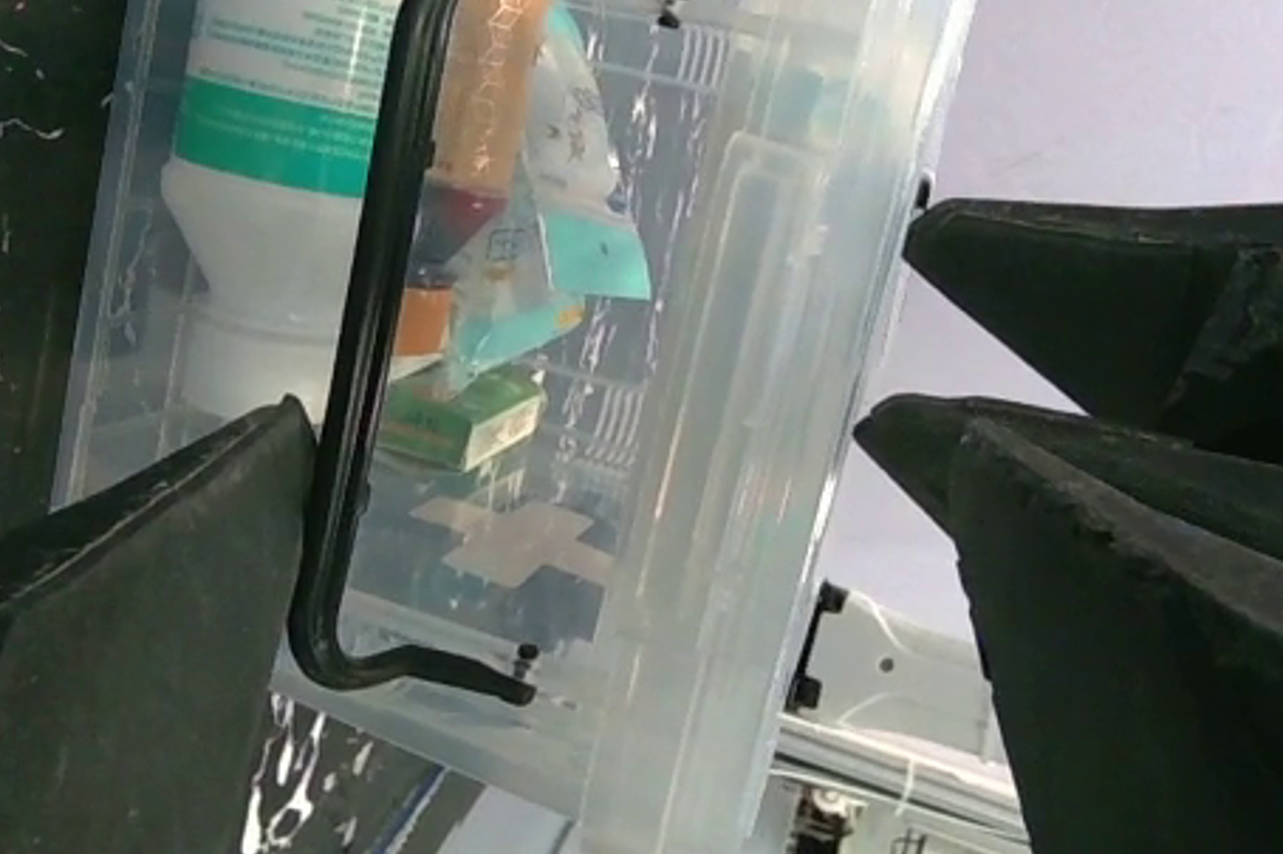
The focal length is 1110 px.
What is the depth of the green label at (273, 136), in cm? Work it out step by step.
Real size ≈ 1.4 cm
Endpoints: (265, 179), (282, 99)
Apparent size = √((282 − 265)² + (179 − 99)²) = 82 px
Depth = focal length × real size ÷ apparent size = 1110 × 1.4 ÷ 82 = 19.0 cm
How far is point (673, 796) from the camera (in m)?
0.154
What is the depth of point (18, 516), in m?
0.192
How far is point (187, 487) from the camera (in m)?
0.112
